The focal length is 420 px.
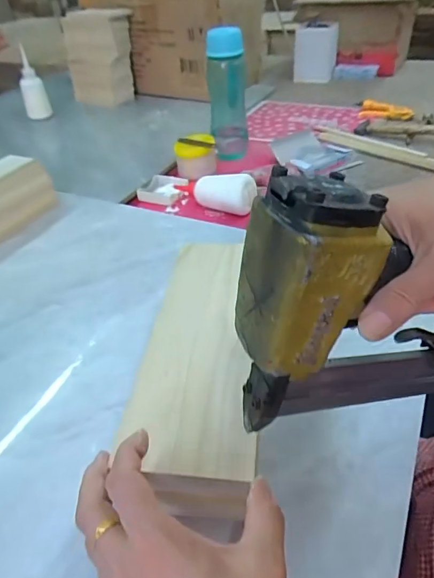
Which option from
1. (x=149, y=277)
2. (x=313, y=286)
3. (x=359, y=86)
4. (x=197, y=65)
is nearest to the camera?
(x=313, y=286)

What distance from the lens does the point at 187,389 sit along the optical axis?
349 mm

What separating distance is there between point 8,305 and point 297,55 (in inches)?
46.40

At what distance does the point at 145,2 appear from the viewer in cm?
109.1

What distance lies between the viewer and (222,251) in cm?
48.4

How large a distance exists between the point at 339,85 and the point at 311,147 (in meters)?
0.62

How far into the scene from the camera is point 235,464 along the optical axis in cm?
28.2

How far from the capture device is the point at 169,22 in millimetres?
1098

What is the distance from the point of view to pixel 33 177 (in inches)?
26.34

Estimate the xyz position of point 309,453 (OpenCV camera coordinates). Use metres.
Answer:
(0.077, 0.137, 0.353)

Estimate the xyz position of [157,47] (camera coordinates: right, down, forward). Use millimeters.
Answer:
(-162, -655, 1150)

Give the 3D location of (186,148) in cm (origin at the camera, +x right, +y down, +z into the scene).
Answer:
(-5.7, -26.6, 80.4)

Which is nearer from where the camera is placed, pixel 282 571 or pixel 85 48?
pixel 282 571

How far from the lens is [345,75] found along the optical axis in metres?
1.33

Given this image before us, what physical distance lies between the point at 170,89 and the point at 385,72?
667 millimetres

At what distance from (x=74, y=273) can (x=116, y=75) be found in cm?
84.1

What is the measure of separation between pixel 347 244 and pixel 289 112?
3.312 feet

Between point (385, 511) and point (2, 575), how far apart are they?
0.28m

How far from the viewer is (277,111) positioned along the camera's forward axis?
1.13 m

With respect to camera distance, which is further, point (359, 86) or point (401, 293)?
point (359, 86)

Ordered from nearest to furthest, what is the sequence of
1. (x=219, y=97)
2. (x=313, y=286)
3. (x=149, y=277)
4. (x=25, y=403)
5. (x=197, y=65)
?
(x=313, y=286) < (x=25, y=403) < (x=149, y=277) < (x=219, y=97) < (x=197, y=65)

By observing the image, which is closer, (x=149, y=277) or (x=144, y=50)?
(x=149, y=277)

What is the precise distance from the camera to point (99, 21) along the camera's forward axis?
1063mm
